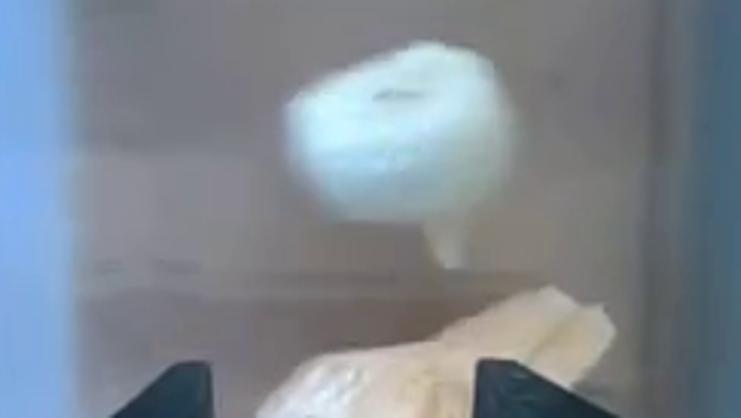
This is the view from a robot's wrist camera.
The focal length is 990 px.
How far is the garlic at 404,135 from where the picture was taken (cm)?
Estimated at 17.7 cm.
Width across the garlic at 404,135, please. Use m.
My estimate is 0.042 m.
